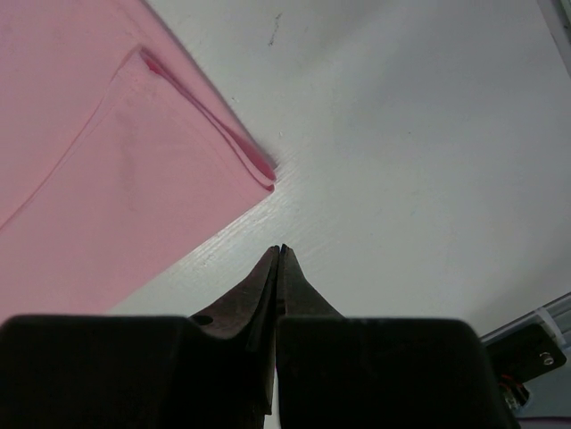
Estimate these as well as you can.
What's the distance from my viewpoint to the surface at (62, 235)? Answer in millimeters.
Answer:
266 millimeters
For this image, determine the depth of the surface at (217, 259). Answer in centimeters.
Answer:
28.4 centimeters
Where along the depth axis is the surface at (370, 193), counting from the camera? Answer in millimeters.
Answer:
257 millimeters
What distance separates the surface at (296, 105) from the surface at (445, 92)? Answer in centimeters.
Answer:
9.5 centimeters
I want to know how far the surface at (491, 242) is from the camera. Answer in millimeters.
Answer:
284 millimeters
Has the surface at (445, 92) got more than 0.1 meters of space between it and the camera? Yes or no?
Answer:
Yes
